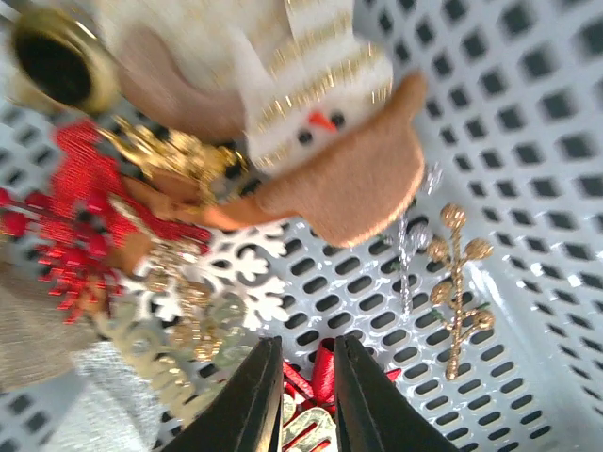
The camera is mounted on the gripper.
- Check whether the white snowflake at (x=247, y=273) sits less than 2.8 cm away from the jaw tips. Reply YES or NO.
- NO
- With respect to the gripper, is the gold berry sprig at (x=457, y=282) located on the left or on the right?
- right
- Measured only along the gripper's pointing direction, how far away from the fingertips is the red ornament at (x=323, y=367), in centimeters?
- 4 cm
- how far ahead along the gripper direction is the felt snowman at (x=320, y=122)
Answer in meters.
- 0.05 m
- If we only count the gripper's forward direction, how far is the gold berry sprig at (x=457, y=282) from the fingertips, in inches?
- 2 in
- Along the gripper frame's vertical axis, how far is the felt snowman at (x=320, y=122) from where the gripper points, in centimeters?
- up: 5 cm
